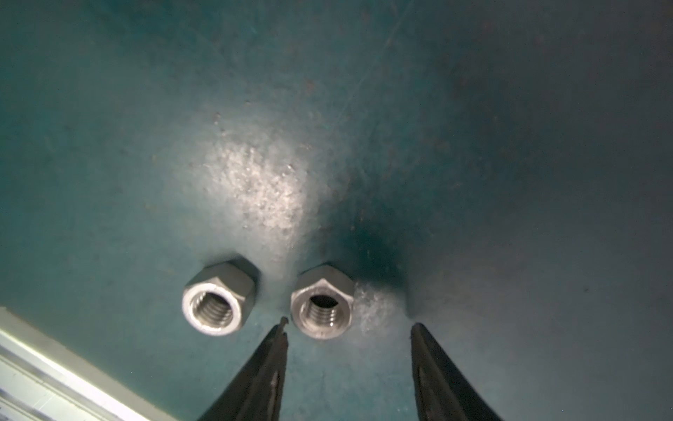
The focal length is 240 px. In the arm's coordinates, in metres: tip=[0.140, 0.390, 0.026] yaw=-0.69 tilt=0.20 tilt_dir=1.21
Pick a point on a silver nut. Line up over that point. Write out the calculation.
Silver nut: pixel (321, 299)
Spot straight below the gripper: (345, 331)
Error right in the picture: about -0.011 m
Error up in the picture: about 0.009 m
Picture right, in the arm's axes = (cos(yaw), sin(yaw)) = (cos(-0.69), sin(-0.69)) = (0.771, -0.637)
Picture up, in the arm's axes = (-sin(yaw), cos(yaw)) = (0.637, 0.771)
Move = error right * picture right + error up * picture up = -0.011 * (0.771, -0.637) + 0.009 * (0.637, 0.771) = (-0.003, 0.014) m
New position = tip + move = (0.140, 0.390) + (-0.003, 0.014) = (0.137, 0.404) m
Length of the move = sqrt((-0.003)^2 + 0.014^2) = 0.014 m
Lined up to begin with (within 0.02 m)? 0.014 < 0.02, so yes
